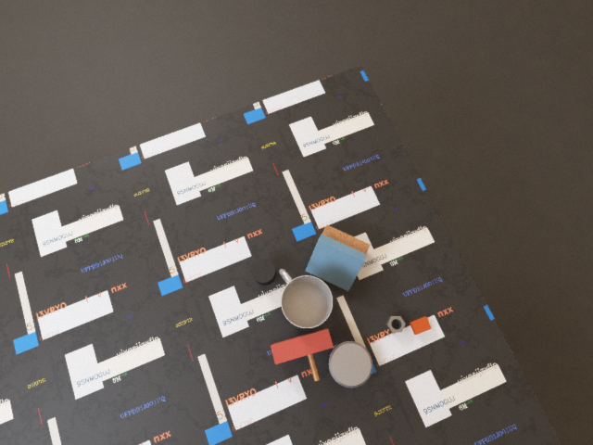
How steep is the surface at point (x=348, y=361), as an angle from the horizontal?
~0 deg
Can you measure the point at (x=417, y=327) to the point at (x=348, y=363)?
~16.0 centimeters
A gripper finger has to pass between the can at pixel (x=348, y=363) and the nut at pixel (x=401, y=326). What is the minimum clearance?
~6.3 centimeters
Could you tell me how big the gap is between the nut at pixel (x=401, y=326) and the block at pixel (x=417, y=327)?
~1.3 centimeters
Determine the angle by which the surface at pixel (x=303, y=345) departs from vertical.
~90 deg
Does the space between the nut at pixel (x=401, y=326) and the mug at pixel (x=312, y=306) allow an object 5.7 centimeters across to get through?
yep
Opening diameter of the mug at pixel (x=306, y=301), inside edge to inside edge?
~9.1 centimeters
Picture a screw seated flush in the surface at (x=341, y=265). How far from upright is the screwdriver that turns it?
~51 deg
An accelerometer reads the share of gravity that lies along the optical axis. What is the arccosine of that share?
~15 deg
